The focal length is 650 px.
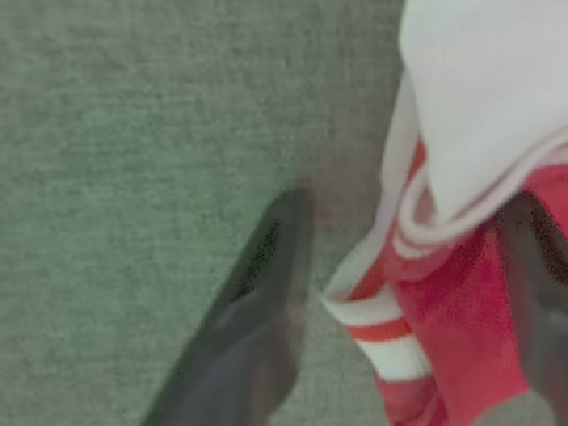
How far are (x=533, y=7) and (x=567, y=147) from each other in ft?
0.084

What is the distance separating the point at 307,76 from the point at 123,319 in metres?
0.057

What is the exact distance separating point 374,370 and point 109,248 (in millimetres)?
58

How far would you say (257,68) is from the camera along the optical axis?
0.336ft

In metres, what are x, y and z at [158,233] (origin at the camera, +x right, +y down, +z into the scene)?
(-0.021, 0.003, 0.118)

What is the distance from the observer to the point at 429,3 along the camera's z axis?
91mm

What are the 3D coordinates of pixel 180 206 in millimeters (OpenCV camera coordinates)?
(-17, -1, 115)

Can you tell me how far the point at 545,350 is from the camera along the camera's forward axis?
0.076 metres

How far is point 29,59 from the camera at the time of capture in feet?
0.342

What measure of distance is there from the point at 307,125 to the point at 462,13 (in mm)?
31

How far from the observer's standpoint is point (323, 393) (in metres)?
0.141

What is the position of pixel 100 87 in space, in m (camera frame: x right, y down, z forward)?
(-0.028, -0.020, 0.106)

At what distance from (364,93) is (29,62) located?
0.051 metres

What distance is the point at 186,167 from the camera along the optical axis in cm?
11.2

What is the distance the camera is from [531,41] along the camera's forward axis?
0.091m

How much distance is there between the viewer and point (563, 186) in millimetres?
109

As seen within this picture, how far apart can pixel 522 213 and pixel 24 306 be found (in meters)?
0.089

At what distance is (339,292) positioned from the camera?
0.121m
